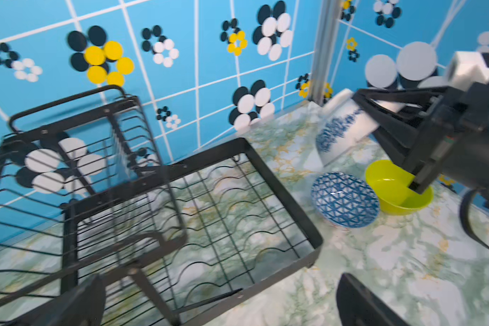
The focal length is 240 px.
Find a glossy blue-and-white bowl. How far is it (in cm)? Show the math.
Pixel: (344, 198)
Edges: (335, 223), (355, 177)
Size in pixels = √((355 - 335)² + (223 - 177)²) = 50 px
Actual size ≈ 9.5 cm
Depth = focal length × actual size / size in pixels = 240 × 9.5 / 50 = 45.6 cm
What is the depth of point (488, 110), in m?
0.169
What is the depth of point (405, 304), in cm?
36.5
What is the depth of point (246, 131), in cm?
69.1
